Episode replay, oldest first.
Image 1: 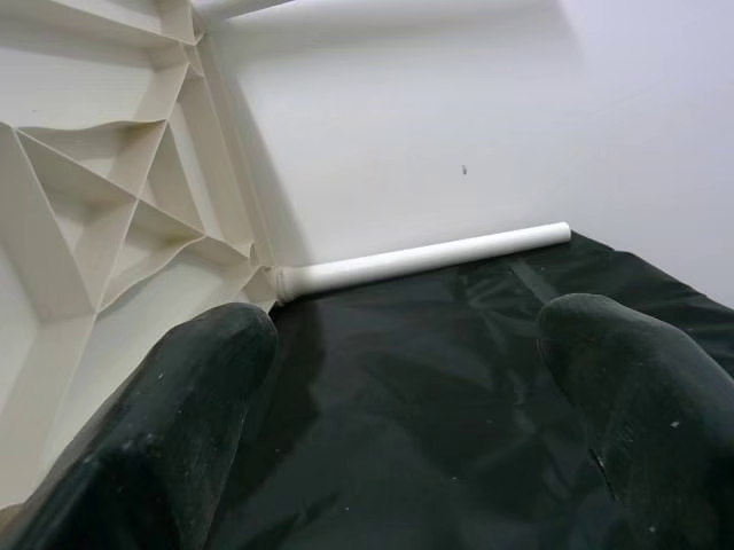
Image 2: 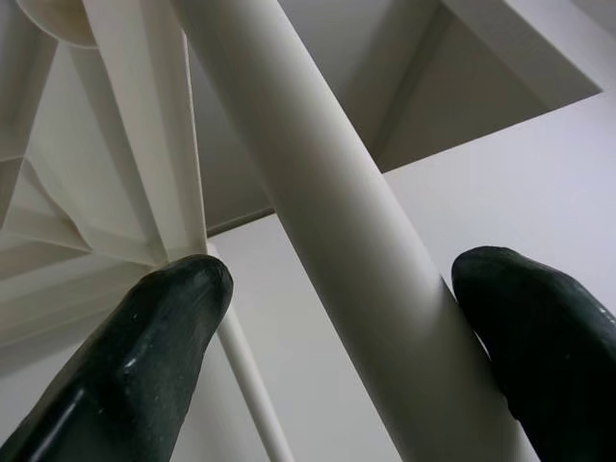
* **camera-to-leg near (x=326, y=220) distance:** 0.081 m.
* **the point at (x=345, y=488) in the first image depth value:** 0.260 m.
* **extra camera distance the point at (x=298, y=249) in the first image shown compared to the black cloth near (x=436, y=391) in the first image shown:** 0.320 m.
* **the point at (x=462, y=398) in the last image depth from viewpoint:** 0.072 m.
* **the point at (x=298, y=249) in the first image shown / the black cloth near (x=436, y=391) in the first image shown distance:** 0.370 m.
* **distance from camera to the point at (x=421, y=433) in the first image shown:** 0.291 m.
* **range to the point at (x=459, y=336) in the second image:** 0.078 m.
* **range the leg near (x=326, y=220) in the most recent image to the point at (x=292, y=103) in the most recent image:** 0.028 m.
